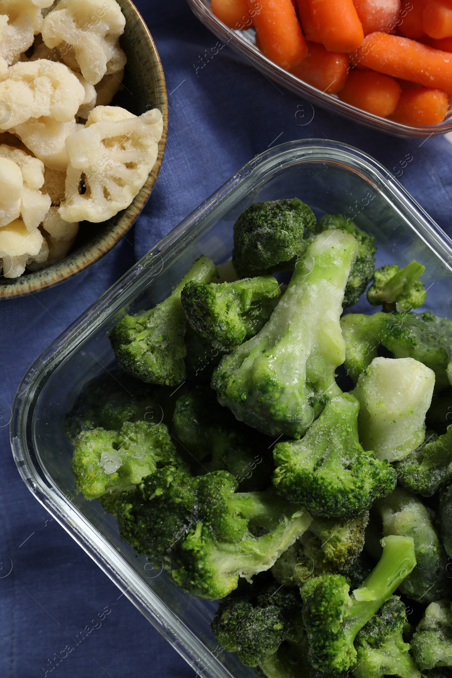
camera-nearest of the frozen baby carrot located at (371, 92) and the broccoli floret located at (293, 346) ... broccoli floret
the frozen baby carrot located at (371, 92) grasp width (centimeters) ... 1.5
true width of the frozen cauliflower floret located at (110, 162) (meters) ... 0.030
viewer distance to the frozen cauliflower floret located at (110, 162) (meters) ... 0.263
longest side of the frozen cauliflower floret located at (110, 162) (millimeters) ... 47
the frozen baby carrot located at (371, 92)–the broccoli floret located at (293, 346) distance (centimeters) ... 12.4
